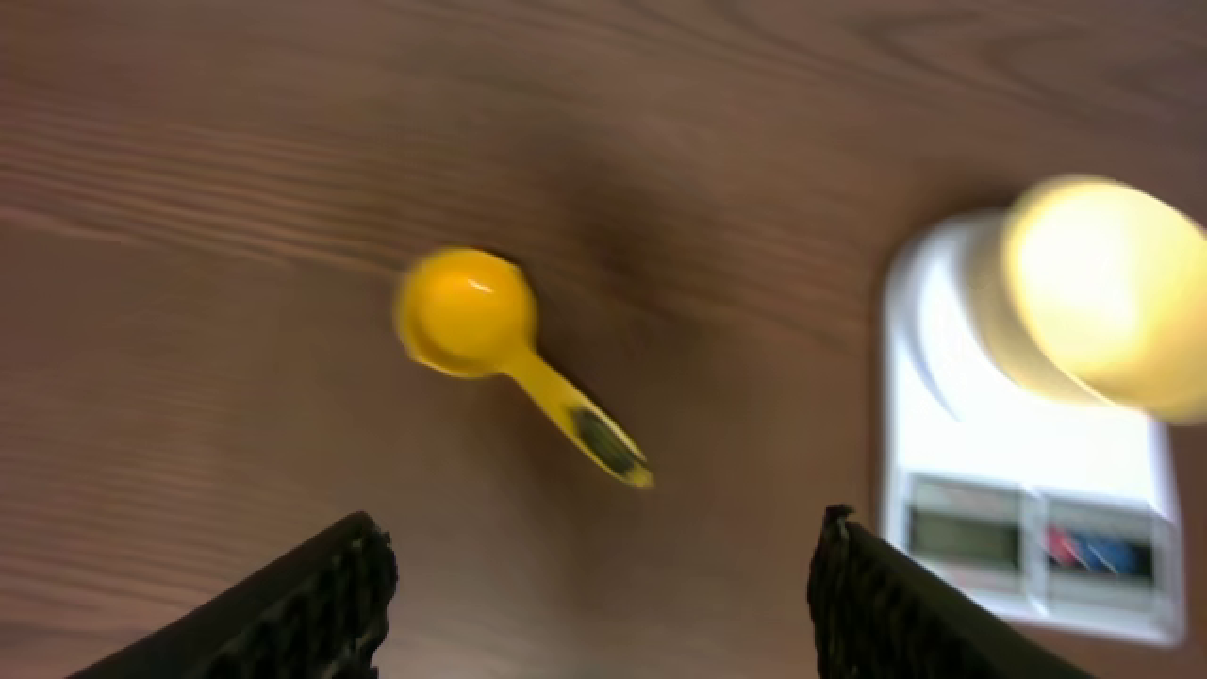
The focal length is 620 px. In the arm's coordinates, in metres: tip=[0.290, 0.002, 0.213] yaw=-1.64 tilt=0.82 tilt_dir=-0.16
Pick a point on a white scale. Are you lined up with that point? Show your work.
White scale: pixel (1028, 506)
Spot straight below the gripper: (558, 565)
Gap right in the picture ≈ 0.239 m
Gap up in the picture ≈ 0.031 m
Picture right, in the arm's axes = (cos(yaw), sin(yaw)) = (cos(-1.64), sin(-1.64)) = (-0.069, -0.998)
Picture up, in the arm's axes = (-sin(yaw), cos(yaw)) = (0.998, -0.069)
Move = gap right * picture right + gap up * picture up = 0.239 * (-0.069, -0.998) + 0.031 * (0.998, -0.069) = (0.014, -0.241) m
Target = tip + move = (0.290, 0.002) + (0.014, -0.241) = (0.304, -0.239) m
Length of the move = sqrt(0.014^2 + (-0.241)^2) = 0.241 m
Lined up (within 0.02 m)? 0.241 >= 0.02, so no
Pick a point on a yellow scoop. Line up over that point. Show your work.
Yellow scoop: pixel (462, 302)
Spot straight below the gripper: (558, 565)
Gap right in the picture ≈ -0.055 m
Gap up in the picture ≈ 0.125 m
Picture right, in the arm's axes = (cos(yaw), sin(yaw)) = (cos(-1.64), sin(-1.64)) = (-0.069, -0.998)
Picture up, in the arm's axes = (-sin(yaw), cos(yaw)) = (0.998, -0.069)
Move = gap right * picture right + gap up * picture up = -0.055 * (-0.069, -0.998) + 0.125 * (0.998, -0.069) = (0.129, 0.046) m
Target = tip + move = (0.290, 0.002) + (0.129, 0.046) = (0.419, 0.048) m
Length of the move = sqrt(0.129^2 + 0.046^2) = 0.137 m
Lined up before moving (within 0.02 m)? 0.137 >= 0.02, so no
